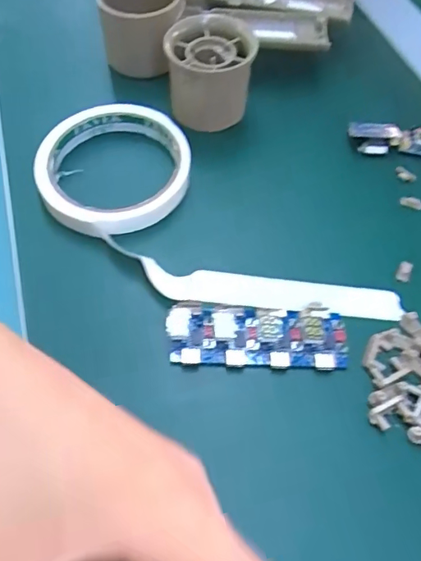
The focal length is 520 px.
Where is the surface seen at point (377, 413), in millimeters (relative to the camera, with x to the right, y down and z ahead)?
(76, 60, 248)

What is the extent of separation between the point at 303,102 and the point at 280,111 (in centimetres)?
1.7

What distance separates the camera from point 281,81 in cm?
34.1

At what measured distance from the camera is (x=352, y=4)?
1.211 ft

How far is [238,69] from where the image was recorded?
29.6 cm

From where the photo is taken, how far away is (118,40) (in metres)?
0.346

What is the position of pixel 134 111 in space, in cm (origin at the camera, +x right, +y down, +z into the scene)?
(-4.9, -11.0, 32.3)

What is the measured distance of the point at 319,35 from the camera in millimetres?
351

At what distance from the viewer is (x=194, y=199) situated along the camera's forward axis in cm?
32.8

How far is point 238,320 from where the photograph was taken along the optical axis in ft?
0.863

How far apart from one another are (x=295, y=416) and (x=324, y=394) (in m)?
0.017

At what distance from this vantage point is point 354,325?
27.2 centimetres

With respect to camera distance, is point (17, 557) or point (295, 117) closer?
point (17, 557)

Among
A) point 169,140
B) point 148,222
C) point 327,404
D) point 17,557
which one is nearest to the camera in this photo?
point 17,557

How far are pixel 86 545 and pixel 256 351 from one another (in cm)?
13.6

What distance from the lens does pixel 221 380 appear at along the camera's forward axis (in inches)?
10.30

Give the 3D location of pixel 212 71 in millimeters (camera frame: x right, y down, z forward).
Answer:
(2, -125, 297)

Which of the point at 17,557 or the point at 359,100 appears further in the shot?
the point at 359,100

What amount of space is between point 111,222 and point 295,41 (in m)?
0.187

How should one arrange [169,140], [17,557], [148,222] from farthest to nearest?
[169,140]
[148,222]
[17,557]

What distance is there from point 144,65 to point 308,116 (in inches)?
4.99

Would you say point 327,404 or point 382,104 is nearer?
point 327,404

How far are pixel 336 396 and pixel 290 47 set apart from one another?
0.232m
